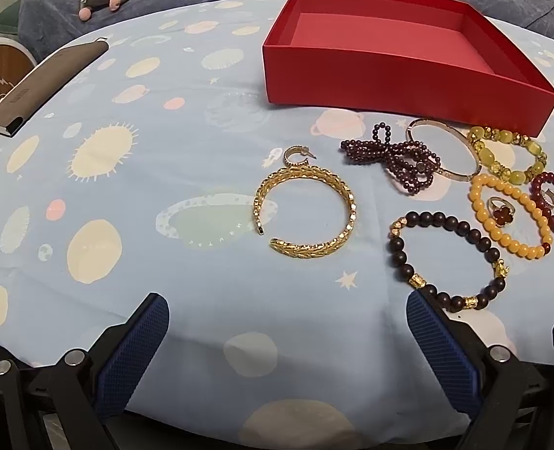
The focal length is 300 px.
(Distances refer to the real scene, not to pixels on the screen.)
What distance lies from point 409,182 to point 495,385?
0.441 feet

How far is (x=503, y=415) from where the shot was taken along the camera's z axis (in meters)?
0.04

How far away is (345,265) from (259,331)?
0.05 meters

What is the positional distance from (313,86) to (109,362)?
0.20m

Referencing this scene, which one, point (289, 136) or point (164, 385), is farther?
point (289, 136)

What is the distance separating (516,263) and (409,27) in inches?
13.14

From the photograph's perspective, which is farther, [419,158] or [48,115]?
[48,115]

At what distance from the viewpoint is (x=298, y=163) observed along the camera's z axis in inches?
7.35

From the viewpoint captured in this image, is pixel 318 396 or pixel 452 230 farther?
pixel 452 230

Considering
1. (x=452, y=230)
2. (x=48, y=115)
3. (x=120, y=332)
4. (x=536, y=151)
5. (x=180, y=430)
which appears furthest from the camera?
(x=48, y=115)

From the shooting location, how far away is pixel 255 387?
12.1 centimetres

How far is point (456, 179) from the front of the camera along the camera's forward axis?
17.0cm

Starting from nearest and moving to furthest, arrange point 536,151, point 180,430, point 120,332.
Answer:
point 120,332
point 180,430
point 536,151

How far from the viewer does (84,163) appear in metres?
0.21

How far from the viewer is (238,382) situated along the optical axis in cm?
12.3

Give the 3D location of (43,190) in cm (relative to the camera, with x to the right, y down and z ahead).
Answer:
(-20.1, -2.5, 20.0)

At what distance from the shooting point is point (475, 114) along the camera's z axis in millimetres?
185

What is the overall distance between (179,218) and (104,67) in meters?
0.31

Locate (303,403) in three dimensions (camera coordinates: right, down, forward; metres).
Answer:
(0.011, 0.078, 0.115)

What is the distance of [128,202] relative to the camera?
18.5 cm

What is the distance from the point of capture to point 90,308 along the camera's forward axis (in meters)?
0.15

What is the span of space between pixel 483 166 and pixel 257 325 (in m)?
0.18

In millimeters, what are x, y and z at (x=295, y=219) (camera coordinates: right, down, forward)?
(10, -3, 167)
